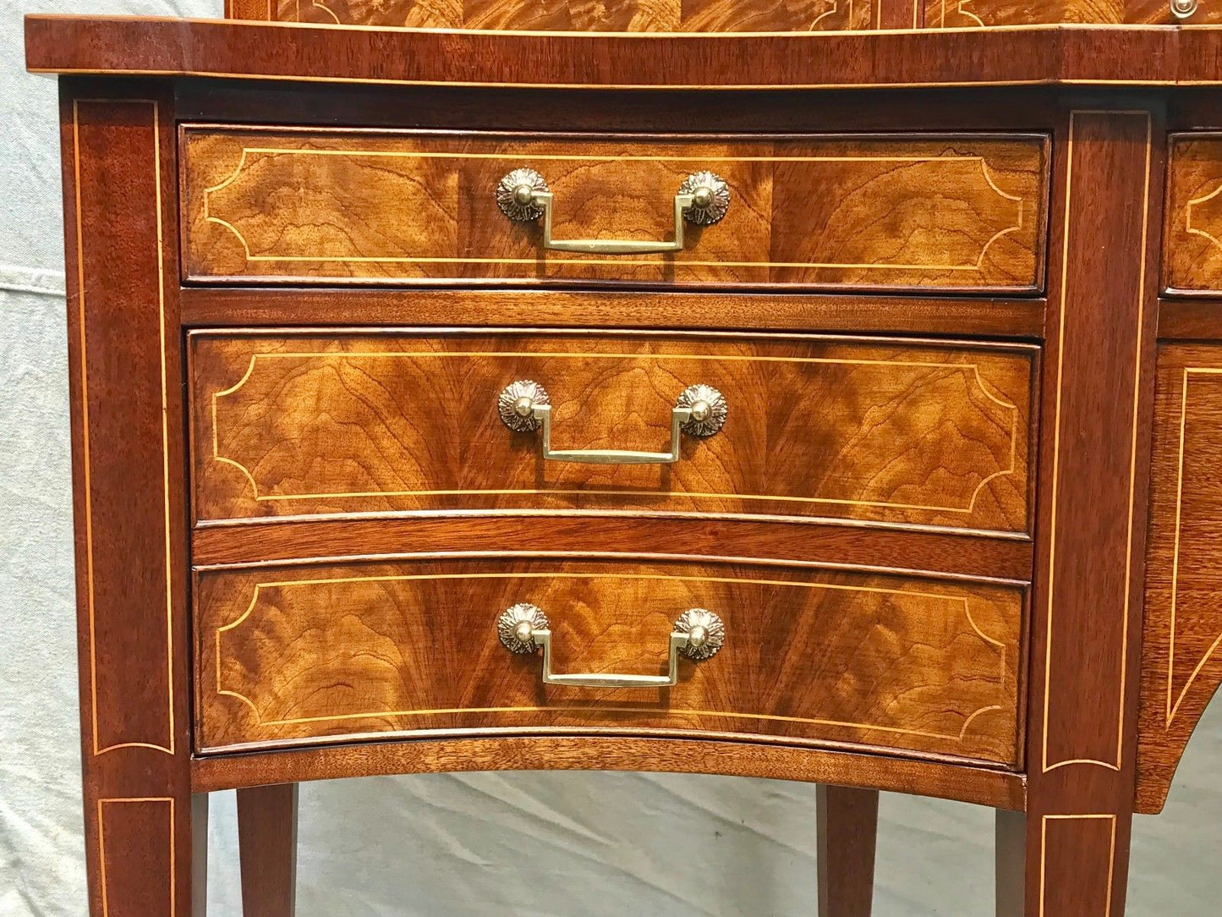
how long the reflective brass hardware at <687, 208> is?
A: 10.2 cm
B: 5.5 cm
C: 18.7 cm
A
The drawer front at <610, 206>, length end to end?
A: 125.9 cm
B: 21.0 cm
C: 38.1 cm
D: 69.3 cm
C
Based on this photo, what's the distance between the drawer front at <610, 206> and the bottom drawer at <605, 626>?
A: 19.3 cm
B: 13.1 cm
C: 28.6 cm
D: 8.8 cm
A
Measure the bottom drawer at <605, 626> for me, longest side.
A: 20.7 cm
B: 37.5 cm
B
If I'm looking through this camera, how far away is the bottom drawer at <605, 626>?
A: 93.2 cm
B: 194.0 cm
A
